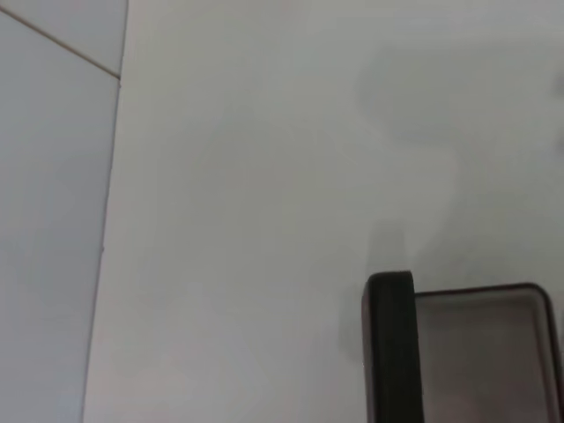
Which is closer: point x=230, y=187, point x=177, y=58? point x=230, y=187
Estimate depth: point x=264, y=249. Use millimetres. 345
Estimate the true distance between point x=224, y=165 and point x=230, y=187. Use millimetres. 18
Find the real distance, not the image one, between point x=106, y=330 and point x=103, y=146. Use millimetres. 138
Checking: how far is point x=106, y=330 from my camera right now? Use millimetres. 396
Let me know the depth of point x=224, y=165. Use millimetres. 379
